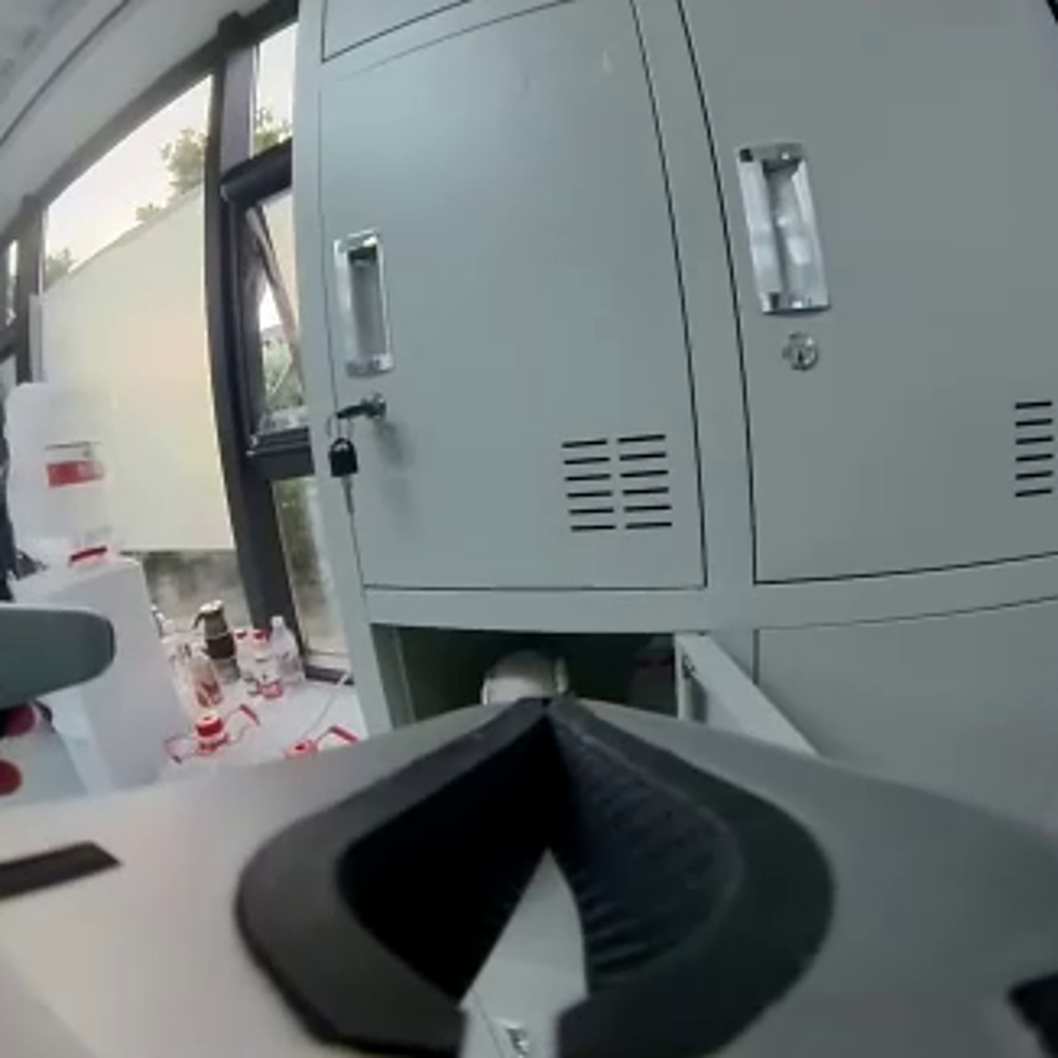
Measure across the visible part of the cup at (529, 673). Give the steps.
Real span ≈ 7.5 cm
Endpoints: (485, 681), (565, 668)
Span in the image = sqrt((565 - 485)^2 + (681 - 668)^2) = 81 px
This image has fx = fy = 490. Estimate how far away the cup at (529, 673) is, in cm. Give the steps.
Depth = focal length * real span / span in the image = 490 * 7.5 / 81 = 45.4 cm
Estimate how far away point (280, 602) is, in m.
1.34
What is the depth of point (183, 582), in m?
1.55
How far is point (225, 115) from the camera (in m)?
1.16
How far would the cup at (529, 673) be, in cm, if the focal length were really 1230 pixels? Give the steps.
Depth = focal length * real span / span in the image = 1230 * 7.5 / 81 = 113.9 cm
